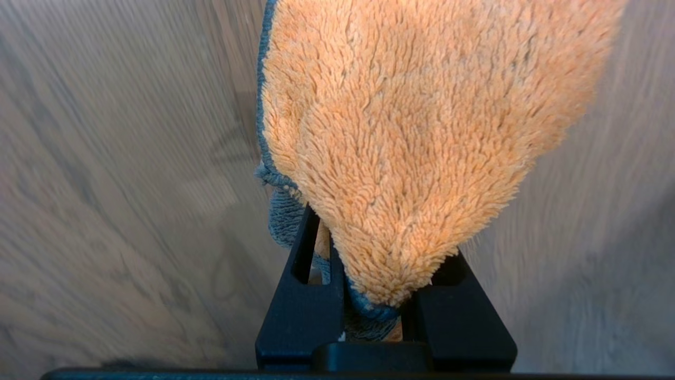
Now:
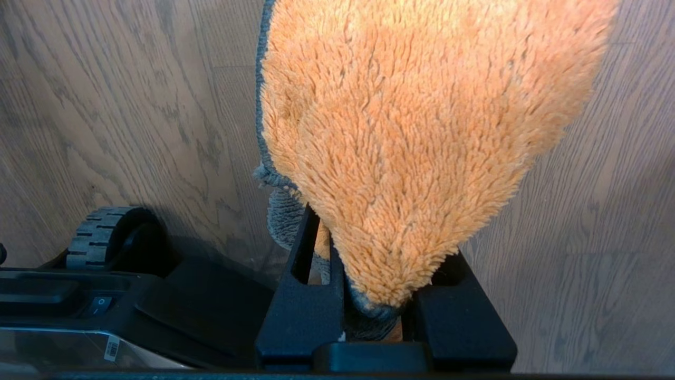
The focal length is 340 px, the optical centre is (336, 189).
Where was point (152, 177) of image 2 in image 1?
[120, 334]
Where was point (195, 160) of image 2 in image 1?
[163, 309]
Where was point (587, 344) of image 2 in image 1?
[603, 363]
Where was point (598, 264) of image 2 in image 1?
[604, 300]
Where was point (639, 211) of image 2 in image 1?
[637, 250]
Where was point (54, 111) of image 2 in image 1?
out of view
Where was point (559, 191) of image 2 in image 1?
[556, 251]
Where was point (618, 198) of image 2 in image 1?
[615, 244]
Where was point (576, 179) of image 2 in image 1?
[571, 238]
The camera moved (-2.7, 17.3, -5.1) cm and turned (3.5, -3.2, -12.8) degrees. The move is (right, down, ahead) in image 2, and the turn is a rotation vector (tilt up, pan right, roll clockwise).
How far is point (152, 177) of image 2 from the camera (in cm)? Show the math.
In image 1: (120, 334)
Lens distortion: small
With the camera's turn undone = (120, 334) rotated by (-3.5, 3.2, 12.8) degrees = (113, 304)
Shift in y = 304 - 177 = 127 px
Pixels from centre = 304 - 189 = 115 px
Depth = (focal length · move down - pixels from centre · move ahead) / shift = (340 · 17.3 - 115 · (-5.1)) / 127 = (5882 - (-586.5)) / 127 = 6468.5 / 127 = 50.9 cm
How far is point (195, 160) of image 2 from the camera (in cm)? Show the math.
In image 1: (163, 309)
Lens distortion: small
With the camera's turn undone = (163, 309) rotated by (-3.5, 3.2, 12.8) degrees = (159, 290)
Shift in y = 290 - 160 = 130 px
Pixels from centre = 290 - 189 = 101 px
Depth = (focal length · move down - pixels from centre · move ahead) / shift = (340 · 17.3 - 101 · (-5.1)) / 130 = (5882 - (-515.1)) / 130 = 6397.1 / 130 = 49.2 cm
